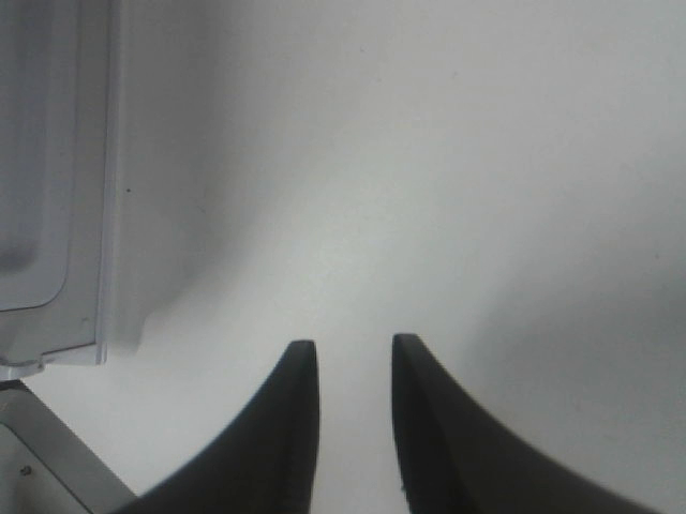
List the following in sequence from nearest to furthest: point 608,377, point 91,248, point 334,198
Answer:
1. point 608,377
2. point 334,198
3. point 91,248

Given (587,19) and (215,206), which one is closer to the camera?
(587,19)

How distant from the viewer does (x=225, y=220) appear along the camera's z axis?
27.0 cm

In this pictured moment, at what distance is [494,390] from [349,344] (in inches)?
2.60

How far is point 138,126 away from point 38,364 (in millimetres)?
128

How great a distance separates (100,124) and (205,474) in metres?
0.268

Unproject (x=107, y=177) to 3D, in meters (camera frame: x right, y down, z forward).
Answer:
(-0.127, -0.032, 0.291)

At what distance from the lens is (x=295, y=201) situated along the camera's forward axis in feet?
0.851

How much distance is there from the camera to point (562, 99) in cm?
22.7

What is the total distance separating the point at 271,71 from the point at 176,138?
62 millimetres

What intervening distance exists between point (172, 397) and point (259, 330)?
0.059 meters

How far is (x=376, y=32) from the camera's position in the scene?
0.251 metres

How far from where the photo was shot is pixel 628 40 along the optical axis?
221mm

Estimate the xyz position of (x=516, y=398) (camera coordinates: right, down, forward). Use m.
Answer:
(0.073, 0.068, 0.227)

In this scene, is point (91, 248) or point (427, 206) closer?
point (427, 206)

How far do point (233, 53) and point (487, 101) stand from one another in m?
0.129

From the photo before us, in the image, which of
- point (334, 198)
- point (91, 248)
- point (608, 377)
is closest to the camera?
point (608, 377)

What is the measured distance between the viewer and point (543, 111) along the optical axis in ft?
0.751

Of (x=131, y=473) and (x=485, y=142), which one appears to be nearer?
(x=485, y=142)

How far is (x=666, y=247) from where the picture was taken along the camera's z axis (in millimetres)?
214

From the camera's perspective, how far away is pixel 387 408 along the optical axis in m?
0.242

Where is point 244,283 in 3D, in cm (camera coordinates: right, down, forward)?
(-4.9, 2.3, 26.5)

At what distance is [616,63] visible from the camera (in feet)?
0.728
